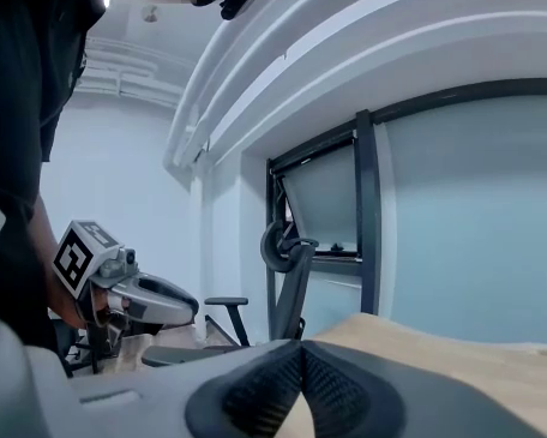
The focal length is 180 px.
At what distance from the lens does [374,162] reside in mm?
901

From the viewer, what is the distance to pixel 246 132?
1.604m

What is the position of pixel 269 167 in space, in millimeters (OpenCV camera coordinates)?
(-44, -481, 1703)

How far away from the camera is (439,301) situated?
608 mm

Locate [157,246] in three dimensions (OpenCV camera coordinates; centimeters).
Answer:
(-141.1, 28.8, 205.0)

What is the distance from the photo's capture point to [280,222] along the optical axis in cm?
66.7

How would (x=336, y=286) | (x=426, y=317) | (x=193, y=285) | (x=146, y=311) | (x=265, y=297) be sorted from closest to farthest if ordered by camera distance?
(x=146, y=311) < (x=426, y=317) < (x=336, y=286) < (x=265, y=297) < (x=193, y=285)

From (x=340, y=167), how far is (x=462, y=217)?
835 mm

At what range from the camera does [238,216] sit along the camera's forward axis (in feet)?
5.032

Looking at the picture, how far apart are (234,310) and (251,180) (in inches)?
42.14

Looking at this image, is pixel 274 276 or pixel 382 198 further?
pixel 274 276

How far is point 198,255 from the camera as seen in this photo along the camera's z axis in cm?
193.3

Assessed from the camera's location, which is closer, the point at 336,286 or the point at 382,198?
the point at 382,198

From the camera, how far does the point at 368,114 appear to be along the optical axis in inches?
36.98

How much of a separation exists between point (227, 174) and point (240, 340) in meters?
1.448

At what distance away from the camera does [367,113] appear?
93.7 centimetres

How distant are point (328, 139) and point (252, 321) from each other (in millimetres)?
1601

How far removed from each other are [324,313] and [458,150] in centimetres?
129.7

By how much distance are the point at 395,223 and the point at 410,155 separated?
15.46 inches

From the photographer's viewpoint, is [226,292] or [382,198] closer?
[382,198]

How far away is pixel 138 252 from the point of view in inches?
75.51

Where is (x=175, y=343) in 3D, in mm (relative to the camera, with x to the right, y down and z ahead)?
(-1170, 1349, 1674)

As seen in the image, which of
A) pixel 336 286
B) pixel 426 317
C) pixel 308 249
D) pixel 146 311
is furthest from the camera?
pixel 336 286
